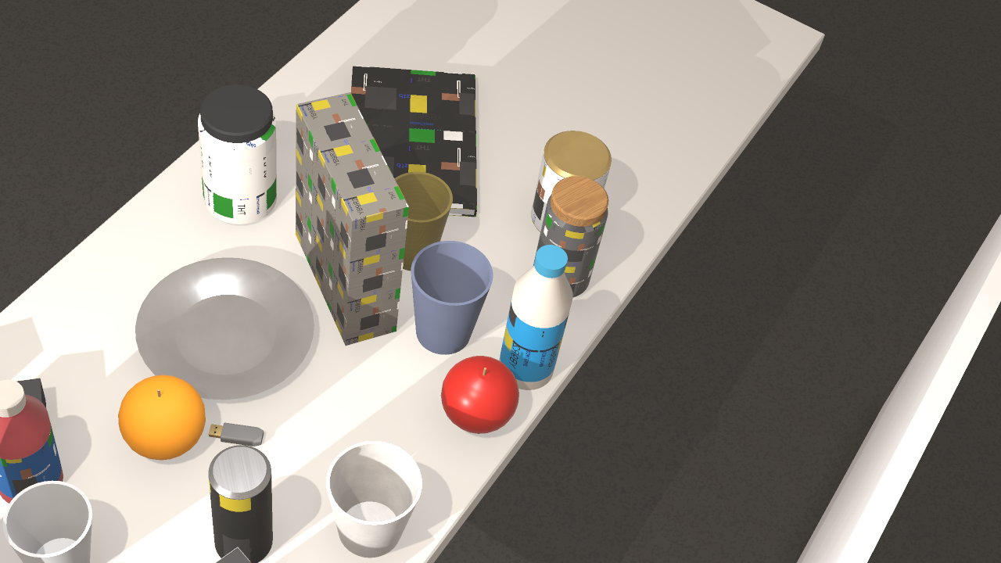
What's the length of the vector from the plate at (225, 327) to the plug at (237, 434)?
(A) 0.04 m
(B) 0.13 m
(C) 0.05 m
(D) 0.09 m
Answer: B
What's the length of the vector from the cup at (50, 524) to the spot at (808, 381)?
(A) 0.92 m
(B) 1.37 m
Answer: B
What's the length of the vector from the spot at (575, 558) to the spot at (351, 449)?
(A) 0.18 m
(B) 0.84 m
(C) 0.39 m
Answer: B
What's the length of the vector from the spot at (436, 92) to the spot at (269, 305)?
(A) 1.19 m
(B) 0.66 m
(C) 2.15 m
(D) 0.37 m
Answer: D
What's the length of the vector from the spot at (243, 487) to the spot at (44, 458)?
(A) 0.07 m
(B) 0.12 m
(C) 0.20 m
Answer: C
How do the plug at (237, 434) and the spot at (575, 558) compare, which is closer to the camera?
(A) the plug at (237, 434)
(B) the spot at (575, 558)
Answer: A
